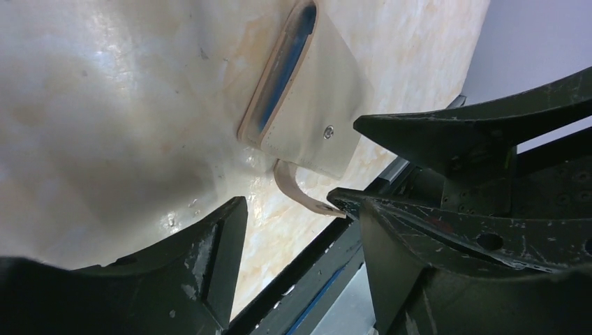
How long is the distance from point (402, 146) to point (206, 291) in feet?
0.50

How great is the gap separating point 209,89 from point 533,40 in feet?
2.12

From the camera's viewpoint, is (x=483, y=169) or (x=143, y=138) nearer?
(x=143, y=138)

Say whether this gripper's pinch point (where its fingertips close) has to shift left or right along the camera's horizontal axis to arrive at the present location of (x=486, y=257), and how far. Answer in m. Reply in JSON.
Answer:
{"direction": "right", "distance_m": 0.079}

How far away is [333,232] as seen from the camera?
31.7 cm

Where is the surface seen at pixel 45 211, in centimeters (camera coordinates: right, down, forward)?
(-8.0, 1.4, 9.4)

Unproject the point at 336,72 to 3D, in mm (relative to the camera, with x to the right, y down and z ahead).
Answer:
(19, -53, 167)

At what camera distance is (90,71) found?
90 mm

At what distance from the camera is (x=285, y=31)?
0.15 m

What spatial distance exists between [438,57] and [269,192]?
31.4cm

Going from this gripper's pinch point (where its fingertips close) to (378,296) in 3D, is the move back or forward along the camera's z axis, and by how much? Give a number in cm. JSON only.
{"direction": "back", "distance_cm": 3.9}

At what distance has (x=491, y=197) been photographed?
0.551ft

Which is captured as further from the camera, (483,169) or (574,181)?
(483,169)

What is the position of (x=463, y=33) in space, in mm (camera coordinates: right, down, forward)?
(237, -196, 437)

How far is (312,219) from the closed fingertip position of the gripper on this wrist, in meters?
0.11

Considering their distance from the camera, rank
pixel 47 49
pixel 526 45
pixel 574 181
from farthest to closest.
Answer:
pixel 526 45 > pixel 574 181 > pixel 47 49

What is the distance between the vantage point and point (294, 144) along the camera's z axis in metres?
0.16

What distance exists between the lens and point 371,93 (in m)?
0.22

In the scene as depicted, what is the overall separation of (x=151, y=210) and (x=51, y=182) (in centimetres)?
3.8

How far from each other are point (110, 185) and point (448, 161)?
185mm

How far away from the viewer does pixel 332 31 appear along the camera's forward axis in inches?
6.04

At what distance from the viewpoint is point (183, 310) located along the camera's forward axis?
0.07 metres

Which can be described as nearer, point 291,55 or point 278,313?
point 291,55

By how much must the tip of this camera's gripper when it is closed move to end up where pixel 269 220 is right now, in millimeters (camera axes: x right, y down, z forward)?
(-21, 16, 53)

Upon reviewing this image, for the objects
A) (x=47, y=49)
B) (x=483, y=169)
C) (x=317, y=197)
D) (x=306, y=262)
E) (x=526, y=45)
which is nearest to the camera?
(x=47, y=49)

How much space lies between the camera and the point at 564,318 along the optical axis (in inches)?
1.42

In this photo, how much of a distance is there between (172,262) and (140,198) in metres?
0.06
